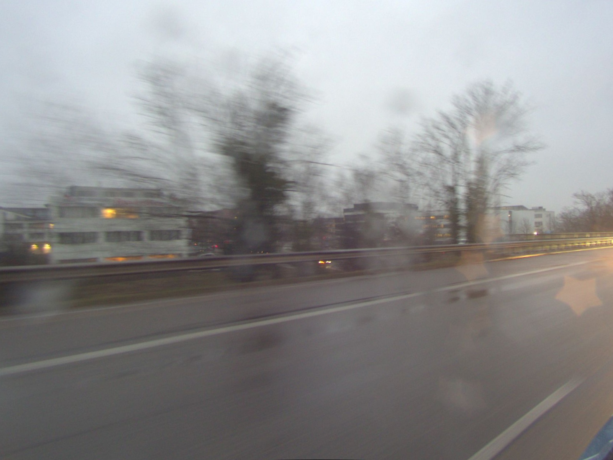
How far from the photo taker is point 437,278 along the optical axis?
11.0 m

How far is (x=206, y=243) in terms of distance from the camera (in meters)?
17.2

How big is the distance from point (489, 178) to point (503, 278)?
16.2 metres

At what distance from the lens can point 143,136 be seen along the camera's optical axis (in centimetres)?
1533

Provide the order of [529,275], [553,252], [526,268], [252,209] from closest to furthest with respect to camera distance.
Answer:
[529,275], [526,268], [252,209], [553,252]

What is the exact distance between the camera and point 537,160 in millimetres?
24645

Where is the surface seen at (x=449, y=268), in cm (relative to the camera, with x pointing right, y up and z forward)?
(514, -134, 1350)

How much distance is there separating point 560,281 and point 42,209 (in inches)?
561

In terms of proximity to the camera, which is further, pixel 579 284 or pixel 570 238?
pixel 570 238

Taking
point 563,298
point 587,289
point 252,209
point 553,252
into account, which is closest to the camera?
point 563,298

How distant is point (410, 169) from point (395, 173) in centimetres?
95

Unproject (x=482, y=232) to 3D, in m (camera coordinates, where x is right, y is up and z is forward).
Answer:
(11.47, -0.18, 24.38)

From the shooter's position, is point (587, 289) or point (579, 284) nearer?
point (587, 289)

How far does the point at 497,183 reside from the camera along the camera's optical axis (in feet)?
80.4

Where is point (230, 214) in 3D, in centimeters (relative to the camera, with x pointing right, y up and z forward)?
(-346, 69, 1750)

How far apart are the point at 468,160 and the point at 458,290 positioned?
736 inches

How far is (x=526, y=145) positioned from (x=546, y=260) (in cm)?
963

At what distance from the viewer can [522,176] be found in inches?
956

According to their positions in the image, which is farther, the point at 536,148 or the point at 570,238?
the point at 570,238

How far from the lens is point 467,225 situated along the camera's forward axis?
25.2 metres

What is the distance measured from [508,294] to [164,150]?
13839 millimetres

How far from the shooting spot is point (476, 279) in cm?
1074

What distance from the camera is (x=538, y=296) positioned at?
7.97 metres
